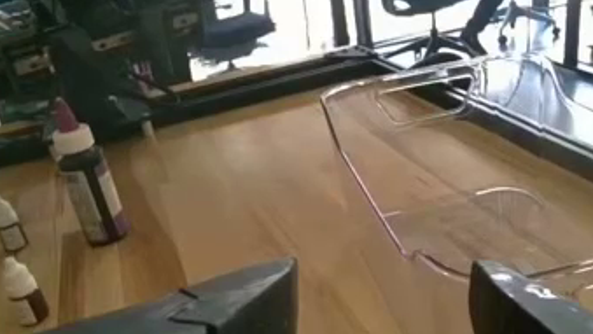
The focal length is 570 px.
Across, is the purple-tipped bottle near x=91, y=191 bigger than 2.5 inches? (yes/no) No.
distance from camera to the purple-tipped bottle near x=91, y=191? Close to 43.7 centimetres.
